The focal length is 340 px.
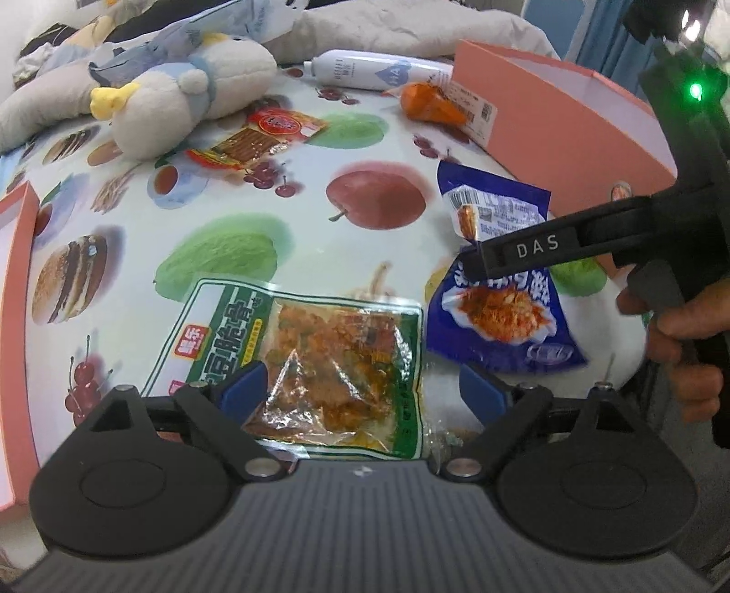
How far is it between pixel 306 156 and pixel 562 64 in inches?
17.89

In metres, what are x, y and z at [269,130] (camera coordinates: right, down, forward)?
(-0.109, -0.179, 0.352)

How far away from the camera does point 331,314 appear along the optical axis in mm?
203

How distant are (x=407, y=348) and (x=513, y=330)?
0.245ft

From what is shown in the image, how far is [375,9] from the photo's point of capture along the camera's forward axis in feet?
1.889

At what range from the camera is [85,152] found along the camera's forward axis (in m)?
0.324

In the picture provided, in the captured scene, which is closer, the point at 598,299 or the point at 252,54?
the point at 598,299

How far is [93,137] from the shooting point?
0.348m

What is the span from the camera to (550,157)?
285mm

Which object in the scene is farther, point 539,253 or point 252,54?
point 252,54

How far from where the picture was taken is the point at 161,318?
0.652 ft

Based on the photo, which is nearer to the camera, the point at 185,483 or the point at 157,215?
the point at 185,483

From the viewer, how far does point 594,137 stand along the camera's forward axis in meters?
0.228

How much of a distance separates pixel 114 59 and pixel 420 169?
0.381m

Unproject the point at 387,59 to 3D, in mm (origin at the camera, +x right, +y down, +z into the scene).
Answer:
(33, -328, 413)

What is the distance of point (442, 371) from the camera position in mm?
196

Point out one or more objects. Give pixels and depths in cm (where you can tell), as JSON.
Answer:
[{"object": "green snack packet", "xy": [315, 361], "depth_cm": 18.2}, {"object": "pink lid", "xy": [14, 283]}, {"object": "orange packet", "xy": [434, 103], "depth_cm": 36.8}, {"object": "white tube", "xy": [374, 69], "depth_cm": 41.7}, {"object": "blue packet", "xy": [502, 310], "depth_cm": 21.3}, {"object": "plush bird", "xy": [183, 101], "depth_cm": 27.4}]

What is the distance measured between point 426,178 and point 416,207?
0.166 ft
